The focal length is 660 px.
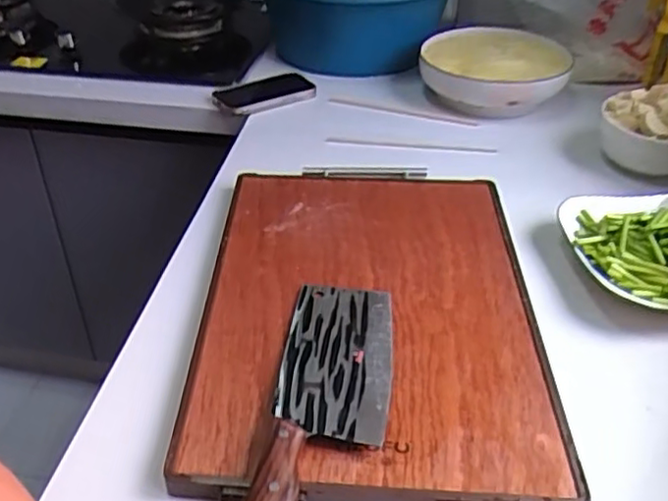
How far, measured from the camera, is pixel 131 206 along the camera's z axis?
46.91 inches

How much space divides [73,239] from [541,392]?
1.011m

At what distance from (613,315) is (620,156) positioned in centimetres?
28.2

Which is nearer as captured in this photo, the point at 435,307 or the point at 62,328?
the point at 435,307

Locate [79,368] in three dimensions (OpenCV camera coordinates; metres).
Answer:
(-0.614, 0.285, 1.530)

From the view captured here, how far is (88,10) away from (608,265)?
1047mm

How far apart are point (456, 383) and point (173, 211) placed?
0.766 meters

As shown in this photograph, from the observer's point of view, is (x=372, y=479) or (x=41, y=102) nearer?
(x=372, y=479)

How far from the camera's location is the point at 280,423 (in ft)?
1.565

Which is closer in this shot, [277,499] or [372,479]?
[277,499]

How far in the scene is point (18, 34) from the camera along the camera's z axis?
110.1 centimetres

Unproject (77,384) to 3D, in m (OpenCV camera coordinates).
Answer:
(-0.622, 0.324, 1.536)

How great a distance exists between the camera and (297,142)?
93.7cm

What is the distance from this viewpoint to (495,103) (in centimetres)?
92.3

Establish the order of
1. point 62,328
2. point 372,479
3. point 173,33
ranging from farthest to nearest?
point 62,328 → point 173,33 → point 372,479

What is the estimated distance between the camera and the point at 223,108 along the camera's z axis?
0.978 metres

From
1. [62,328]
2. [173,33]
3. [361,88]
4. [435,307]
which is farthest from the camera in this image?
[62,328]

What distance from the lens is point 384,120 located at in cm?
98.3

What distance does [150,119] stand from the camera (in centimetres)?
101.1

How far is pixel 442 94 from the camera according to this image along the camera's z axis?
0.953m

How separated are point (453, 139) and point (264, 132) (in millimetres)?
264

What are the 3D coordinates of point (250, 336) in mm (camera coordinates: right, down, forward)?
(-73, 76, 573)

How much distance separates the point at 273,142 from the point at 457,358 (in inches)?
20.12
